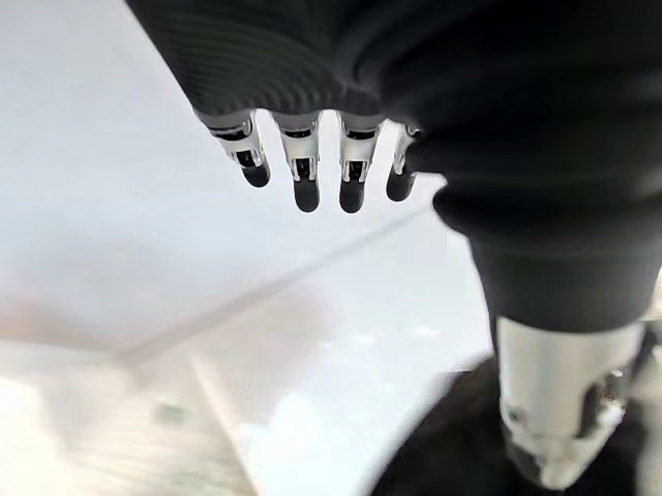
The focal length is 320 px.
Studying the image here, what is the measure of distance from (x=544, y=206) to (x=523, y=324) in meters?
0.036

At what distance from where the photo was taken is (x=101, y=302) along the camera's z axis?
641 millimetres

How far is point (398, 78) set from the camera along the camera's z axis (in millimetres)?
64

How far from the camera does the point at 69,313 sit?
615 mm

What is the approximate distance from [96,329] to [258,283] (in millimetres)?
320

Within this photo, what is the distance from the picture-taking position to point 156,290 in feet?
2.246

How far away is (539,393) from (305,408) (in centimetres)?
72.4

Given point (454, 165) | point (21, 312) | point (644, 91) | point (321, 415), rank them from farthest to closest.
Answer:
point (321, 415), point (21, 312), point (454, 165), point (644, 91)

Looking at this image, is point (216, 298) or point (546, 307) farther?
point (216, 298)

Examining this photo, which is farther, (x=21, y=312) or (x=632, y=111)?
(x=21, y=312)

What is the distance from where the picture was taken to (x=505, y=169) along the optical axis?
2.39 inches

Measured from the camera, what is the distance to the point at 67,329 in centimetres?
60.7

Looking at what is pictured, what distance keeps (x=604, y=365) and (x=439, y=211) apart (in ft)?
0.173

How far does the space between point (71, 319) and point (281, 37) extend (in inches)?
29.45

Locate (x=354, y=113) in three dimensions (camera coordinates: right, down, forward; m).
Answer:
(0.005, -0.052, 0.107)

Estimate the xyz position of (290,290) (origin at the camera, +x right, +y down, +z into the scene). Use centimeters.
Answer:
(-11.7, 5.5, 79.2)

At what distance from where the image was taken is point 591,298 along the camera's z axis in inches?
2.52

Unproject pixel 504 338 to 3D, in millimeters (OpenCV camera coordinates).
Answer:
(47, 19, 91)

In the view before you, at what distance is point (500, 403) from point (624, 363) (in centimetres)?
7.5

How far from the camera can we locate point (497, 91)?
2.12 inches

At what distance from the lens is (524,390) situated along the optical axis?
0.113 metres

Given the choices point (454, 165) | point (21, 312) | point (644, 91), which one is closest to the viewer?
point (644, 91)

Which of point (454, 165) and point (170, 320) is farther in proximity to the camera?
point (170, 320)
